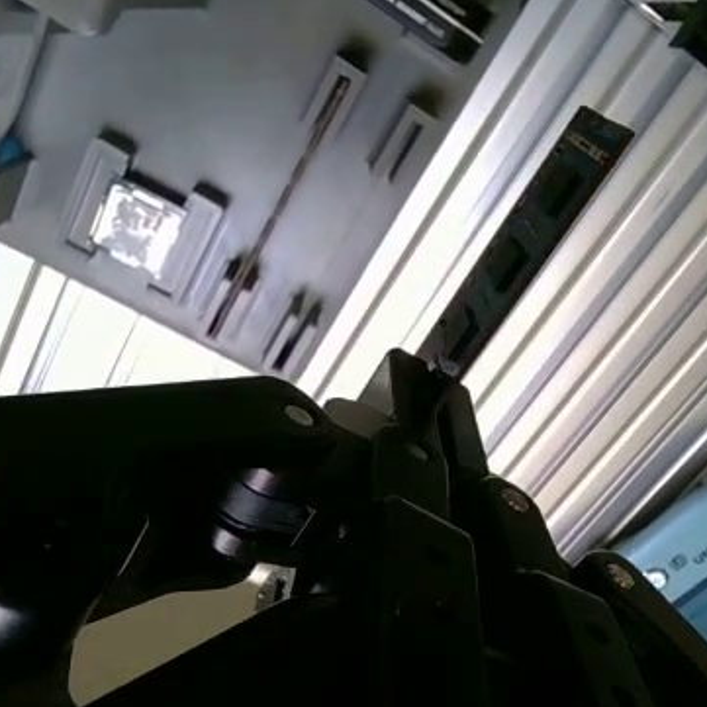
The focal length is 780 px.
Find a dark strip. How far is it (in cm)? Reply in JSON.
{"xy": [529, 241], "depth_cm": 14.3}
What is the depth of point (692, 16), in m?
0.22
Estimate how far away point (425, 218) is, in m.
0.38
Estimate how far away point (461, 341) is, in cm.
15.3
